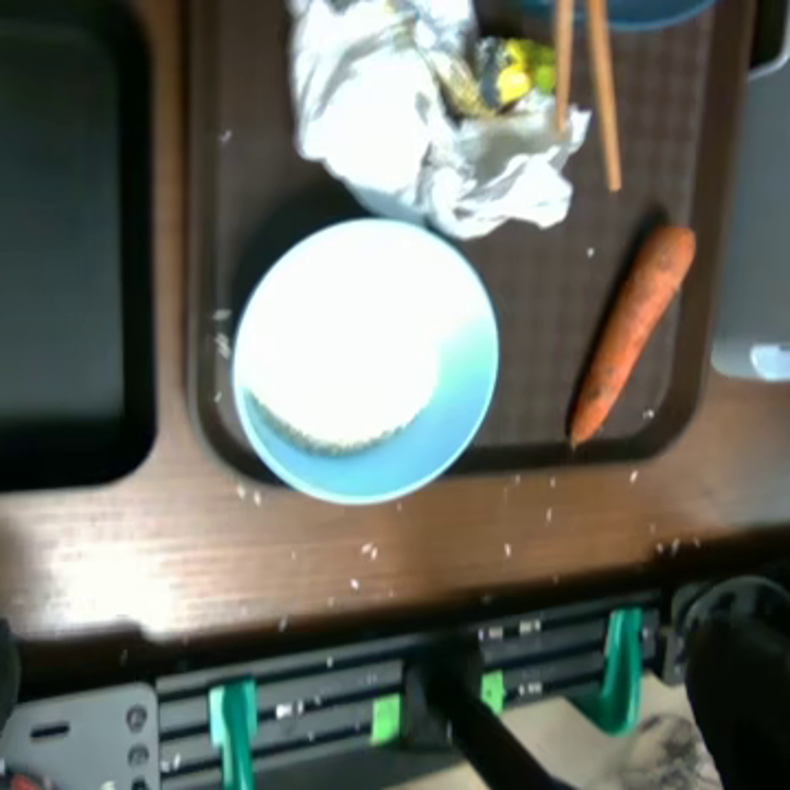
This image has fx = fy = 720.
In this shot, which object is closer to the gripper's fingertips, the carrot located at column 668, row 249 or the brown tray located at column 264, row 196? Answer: the brown tray
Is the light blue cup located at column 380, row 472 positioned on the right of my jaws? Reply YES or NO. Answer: YES
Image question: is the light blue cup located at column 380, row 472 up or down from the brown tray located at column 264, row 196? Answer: down
